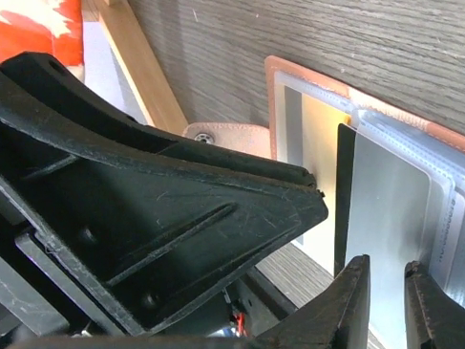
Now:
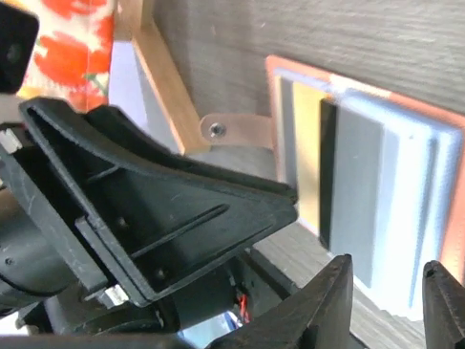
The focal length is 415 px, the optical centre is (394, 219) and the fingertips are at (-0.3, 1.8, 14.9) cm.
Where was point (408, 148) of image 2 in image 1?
[451, 199]
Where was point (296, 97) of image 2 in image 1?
[305, 112]
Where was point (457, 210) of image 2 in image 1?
out of view
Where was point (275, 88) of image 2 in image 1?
[276, 95]
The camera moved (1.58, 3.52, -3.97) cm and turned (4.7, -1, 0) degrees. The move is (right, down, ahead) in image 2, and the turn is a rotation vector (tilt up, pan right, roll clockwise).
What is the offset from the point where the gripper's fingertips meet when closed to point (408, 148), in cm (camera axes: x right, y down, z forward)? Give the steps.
Match in image 1: (451, 199)
Lens distortion: small
With the camera's turn undone = (451, 199) rotated by (-4.7, 1, 0) degrees = (458, 233)
Parallax in y = 233 - 148 = 85 px
Pixels from centre = 233 - 219 = 14 px
Depth = (focal length * move down - pixels from centre * move ahead) / parallax = (415 * 3.52 - 14 * (-3.97)) / 85 = (1460.8 - (-55.58)) / 85 = 1516.38 / 85 = 17.8 cm
Right of the camera = (x - centre x) * depth / focal length = (408 - 394) * 17.8 / 415 = 0.6 cm
Down from the camera = (y - centre y) * depth / focal length = (148 - 219) * 17.8 / 415 = -3.0 cm
From the fingertips = (right, down, depth) - fingertips = (0.6, -3.0, 17.8) - (-0.3, 1.8, 14.9) = (0.9, -4.8, 2.9) cm
Between the fingers? no
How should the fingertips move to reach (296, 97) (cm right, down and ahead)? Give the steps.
Match in image 1: (305, 112)
Lens distortion: small
With the camera's turn undone = (305, 112) rotated by (-4.7, 1, 0) degrees = (314, 148)
Parallax in y = 148 - 97 = 51 px
Pixels from centre = 148 - 219 = -71 px
Depth = (focal length * move down - pixels from centre * move ahead) / parallax = (415 * 3.52 - (-71) * (-3.97)) / 51 = (1460.8 - 281.87) / 51 = 1178.93 / 51 = 23.1 cm
Right of the camera = (x - centre x) * depth / focal length = (296 - 394) * 23.1 / 415 = -5.5 cm
Down from the camera = (y - centre y) * depth / focal length = (97 - 219) * 23.1 / 415 = -6.8 cm
From the fingertips = (right, down, depth) - fingertips = (-5.5, -6.8, 23.1) - (-0.3, 1.8, 14.9) = (-5.2, -8.6, 8.2) cm
Between the fingers? no
